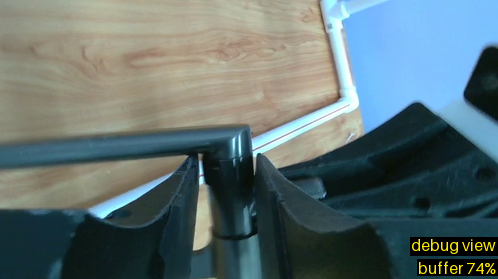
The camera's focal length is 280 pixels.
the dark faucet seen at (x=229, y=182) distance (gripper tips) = 15mm
